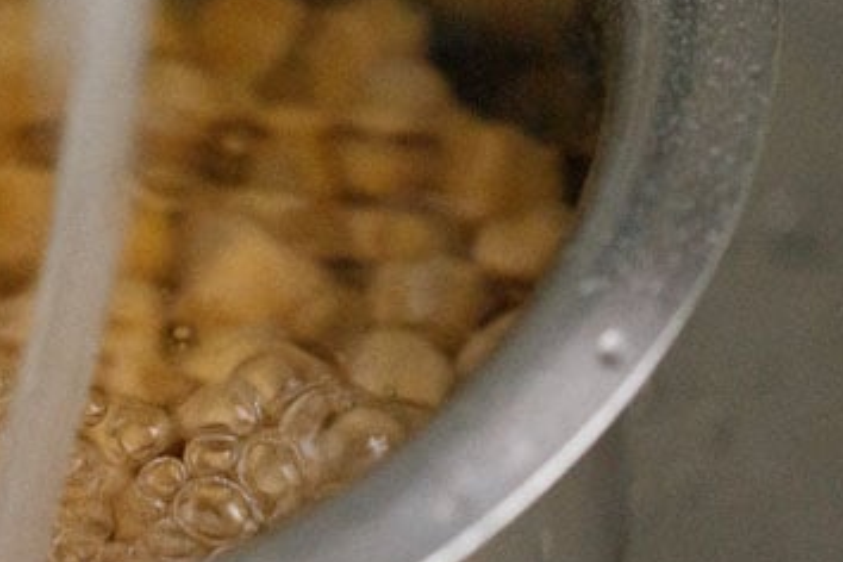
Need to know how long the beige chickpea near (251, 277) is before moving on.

~1.3 cm

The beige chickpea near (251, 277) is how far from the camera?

~27.4 cm

